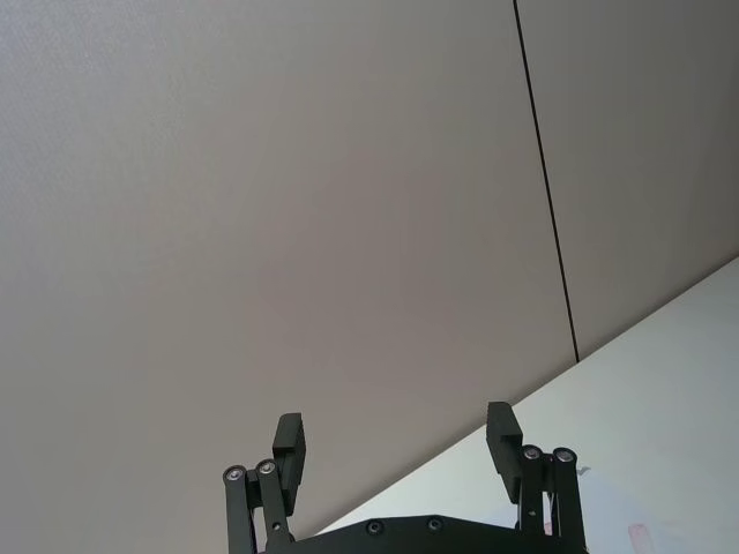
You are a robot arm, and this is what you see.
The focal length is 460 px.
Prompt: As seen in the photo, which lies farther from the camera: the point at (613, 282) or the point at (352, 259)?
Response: the point at (613, 282)

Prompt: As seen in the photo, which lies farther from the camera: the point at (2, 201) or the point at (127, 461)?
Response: the point at (127, 461)

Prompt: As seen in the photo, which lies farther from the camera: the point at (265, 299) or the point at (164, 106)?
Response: the point at (265, 299)

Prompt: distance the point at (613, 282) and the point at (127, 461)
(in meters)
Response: 0.524 m

